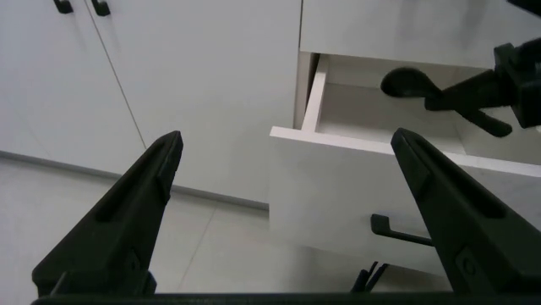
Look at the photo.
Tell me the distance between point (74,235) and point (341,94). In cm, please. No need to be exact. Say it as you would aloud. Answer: sixty-seven centimetres
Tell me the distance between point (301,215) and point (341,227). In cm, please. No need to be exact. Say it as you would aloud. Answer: six centimetres
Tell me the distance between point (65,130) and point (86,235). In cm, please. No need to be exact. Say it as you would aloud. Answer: eighty-two centimetres
